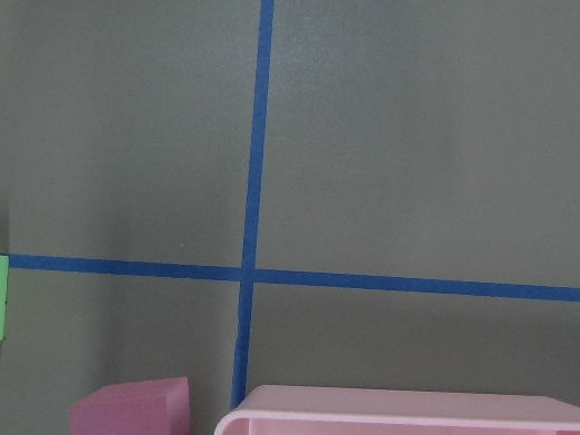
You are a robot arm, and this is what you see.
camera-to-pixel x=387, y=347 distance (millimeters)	378
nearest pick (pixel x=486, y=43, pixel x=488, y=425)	pixel x=488, y=425
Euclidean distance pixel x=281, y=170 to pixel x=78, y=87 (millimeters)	166
